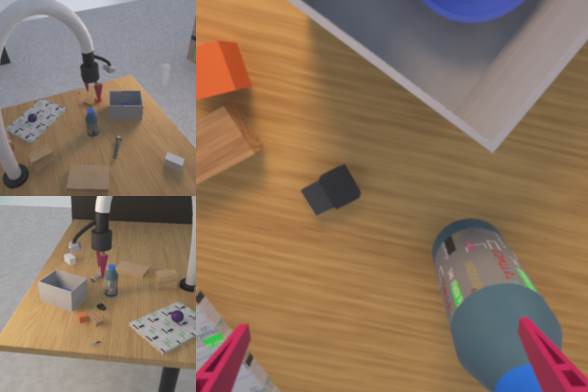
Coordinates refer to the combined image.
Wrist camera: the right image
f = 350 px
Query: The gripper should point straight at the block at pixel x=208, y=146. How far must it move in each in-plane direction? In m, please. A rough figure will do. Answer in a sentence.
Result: The horizontal and vertical correction to target the block at pixel x=208, y=146 is 0.11m to the left and 0.03m up.
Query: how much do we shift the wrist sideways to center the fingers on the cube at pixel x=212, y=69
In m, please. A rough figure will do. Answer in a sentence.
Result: Measured sideways from the fingers, the position of the cube at pixel x=212, y=69 is 0.09m to the left.
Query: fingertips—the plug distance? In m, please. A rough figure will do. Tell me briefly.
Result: Distance from the fingertips to the plug: 0.13m.
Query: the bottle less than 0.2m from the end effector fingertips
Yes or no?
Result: Yes
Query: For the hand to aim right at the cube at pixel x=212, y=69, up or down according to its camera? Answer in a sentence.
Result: In image space, the end effector points at the cube at pixel x=212, y=69 after moving up.
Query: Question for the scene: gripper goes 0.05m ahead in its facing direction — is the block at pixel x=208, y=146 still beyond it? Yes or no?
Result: Yes
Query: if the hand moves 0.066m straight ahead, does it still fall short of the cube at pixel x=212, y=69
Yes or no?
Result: Yes
